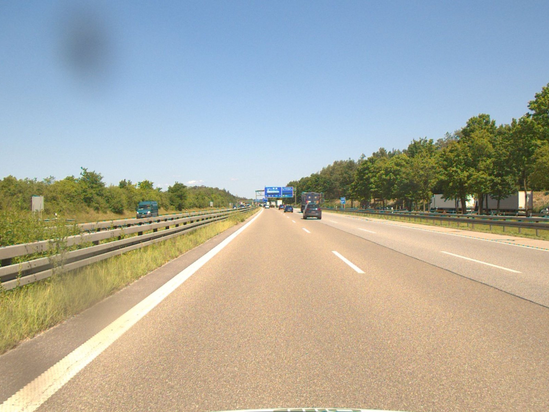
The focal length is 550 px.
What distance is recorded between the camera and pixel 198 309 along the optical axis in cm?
796

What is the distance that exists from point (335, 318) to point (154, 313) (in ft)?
8.13

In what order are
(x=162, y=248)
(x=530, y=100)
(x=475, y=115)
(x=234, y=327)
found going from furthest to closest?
(x=475, y=115) > (x=530, y=100) > (x=162, y=248) > (x=234, y=327)

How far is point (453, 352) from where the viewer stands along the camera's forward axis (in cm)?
577

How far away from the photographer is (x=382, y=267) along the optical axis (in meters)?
13.4

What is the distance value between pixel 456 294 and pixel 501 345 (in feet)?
11.3

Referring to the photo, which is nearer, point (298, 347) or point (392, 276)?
point (298, 347)

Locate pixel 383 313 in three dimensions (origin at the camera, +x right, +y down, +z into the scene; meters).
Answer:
(1.53, 1.44, 7.75)

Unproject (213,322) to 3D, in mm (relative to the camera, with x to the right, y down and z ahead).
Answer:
(-773, 1417, 7124)

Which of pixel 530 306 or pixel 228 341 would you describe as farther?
pixel 530 306

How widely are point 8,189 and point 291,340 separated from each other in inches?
2815

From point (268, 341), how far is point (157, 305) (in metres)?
2.71

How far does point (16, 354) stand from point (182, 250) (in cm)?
1147

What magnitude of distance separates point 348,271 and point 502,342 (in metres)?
6.55

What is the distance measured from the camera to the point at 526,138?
48.2m

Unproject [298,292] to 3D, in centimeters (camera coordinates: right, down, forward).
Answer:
(41, 142, 956)

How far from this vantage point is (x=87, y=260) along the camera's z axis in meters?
10.3

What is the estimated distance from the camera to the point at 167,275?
38.3 feet

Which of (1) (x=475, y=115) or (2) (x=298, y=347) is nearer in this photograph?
(2) (x=298, y=347)

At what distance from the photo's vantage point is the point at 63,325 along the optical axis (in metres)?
6.93

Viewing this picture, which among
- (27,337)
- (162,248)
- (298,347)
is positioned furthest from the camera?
(162,248)

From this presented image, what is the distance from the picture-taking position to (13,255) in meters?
7.91

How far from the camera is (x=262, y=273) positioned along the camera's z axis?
12065 millimetres
